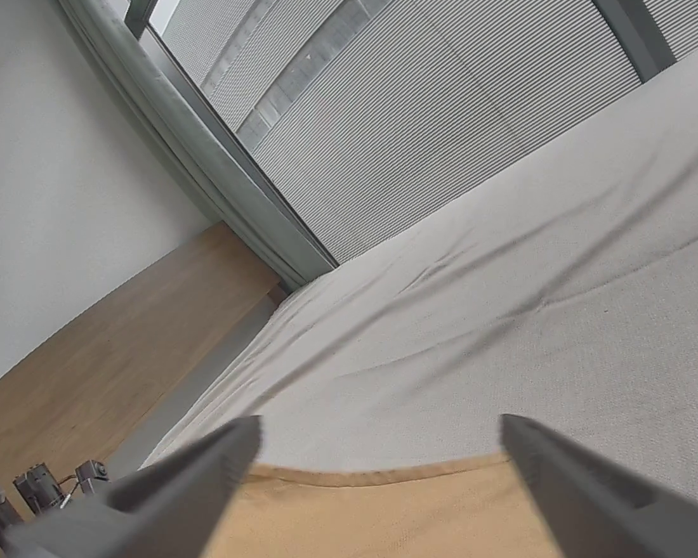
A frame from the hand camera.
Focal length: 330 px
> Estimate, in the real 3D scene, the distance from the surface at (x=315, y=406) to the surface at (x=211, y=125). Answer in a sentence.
That's roughly 133.3 cm.
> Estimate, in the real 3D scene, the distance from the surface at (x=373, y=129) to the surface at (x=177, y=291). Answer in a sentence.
That's roughly 95.9 cm.
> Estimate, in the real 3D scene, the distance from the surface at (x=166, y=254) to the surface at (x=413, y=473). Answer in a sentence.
That's roughly 132.6 cm.
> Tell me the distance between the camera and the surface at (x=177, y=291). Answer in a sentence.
It's roughly 119.5 cm from the lens.
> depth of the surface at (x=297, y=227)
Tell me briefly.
About 139.1 cm.
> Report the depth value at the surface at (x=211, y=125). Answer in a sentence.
That's 132.1 cm.
